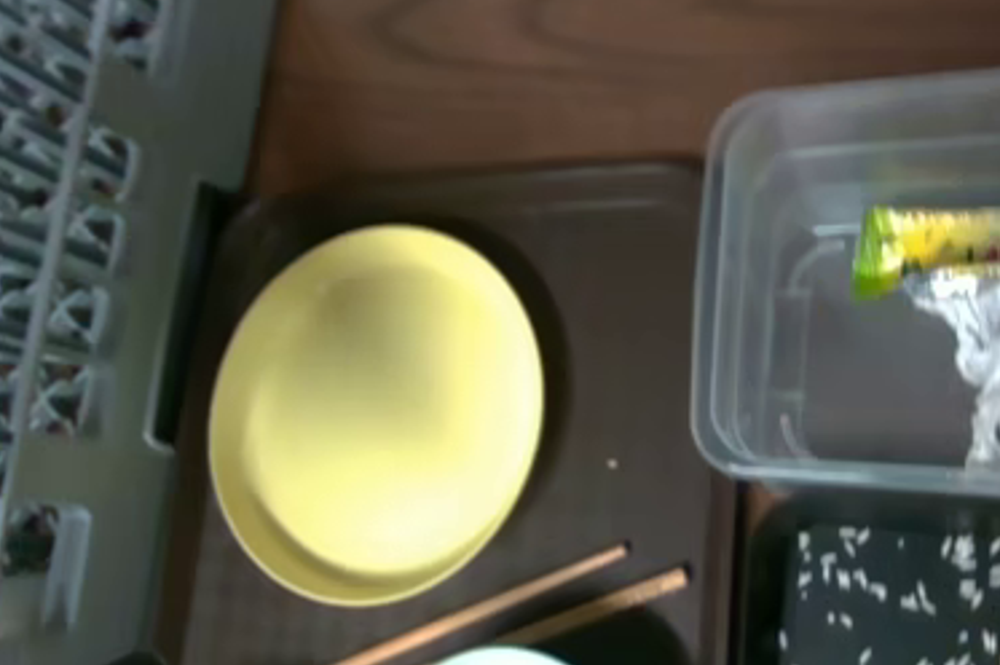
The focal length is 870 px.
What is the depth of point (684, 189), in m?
0.407
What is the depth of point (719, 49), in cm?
42.0
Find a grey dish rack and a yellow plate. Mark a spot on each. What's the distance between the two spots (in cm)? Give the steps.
Grey dish rack: pixel (4, 81), depth ≈ 47.7 cm
Yellow plate: pixel (379, 382), depth ≈ 44.1 cm
Difference across the image ≈ 27.5 cm
Depth difference = 47.7 − 44.1 = 3.6 cm
Straight-line distance = √(difference across the image² + depth difference²) = √(27.5² + 3.6²) = 27.7 cm
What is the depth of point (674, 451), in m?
0.387
